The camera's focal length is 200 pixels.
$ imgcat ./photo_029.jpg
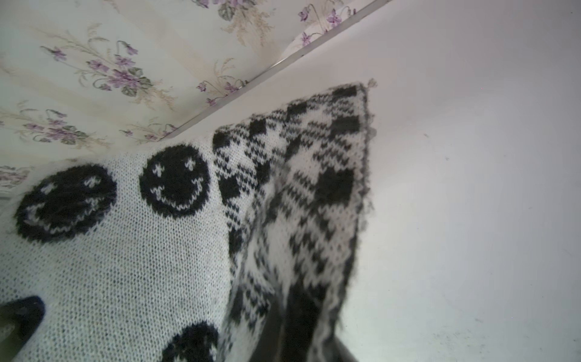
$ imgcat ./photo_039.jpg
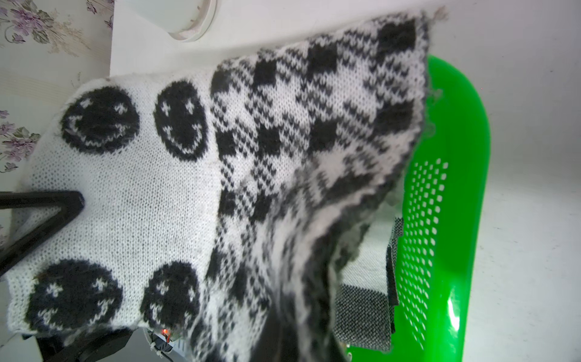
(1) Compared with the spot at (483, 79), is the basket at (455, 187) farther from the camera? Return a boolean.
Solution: False
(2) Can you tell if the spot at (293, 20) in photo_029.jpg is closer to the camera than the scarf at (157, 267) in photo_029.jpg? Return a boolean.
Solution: False
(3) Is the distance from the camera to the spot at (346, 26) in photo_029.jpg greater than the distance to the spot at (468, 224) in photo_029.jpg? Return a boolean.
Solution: True
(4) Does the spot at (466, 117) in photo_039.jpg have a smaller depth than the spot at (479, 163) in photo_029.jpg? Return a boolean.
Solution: True
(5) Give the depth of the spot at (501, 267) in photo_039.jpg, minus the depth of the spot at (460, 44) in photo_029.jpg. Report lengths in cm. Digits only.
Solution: -7.1
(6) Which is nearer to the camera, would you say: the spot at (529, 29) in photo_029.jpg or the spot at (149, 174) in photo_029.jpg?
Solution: spot at (149, 174) in photo_029.jpg
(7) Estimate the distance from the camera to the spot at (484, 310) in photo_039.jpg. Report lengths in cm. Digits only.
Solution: 19.6
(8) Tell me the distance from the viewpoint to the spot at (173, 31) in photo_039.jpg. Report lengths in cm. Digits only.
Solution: 32.5
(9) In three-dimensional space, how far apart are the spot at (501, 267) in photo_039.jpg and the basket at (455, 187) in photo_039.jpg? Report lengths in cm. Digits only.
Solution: 13.1
